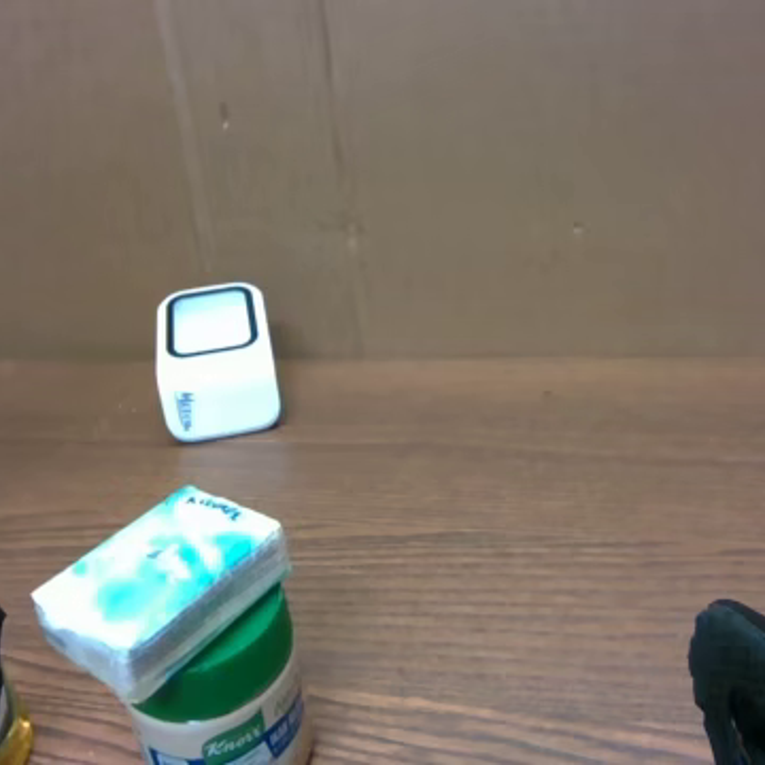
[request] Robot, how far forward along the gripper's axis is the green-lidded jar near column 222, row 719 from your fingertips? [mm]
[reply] 92mm.
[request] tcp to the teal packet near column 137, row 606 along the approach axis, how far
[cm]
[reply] 9cm.
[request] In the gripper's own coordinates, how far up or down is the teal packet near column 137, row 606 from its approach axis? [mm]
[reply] Down 84mm.
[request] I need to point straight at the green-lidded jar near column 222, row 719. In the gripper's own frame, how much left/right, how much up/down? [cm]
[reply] Left 5cm, down 13cm.
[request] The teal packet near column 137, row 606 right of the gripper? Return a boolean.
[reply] False
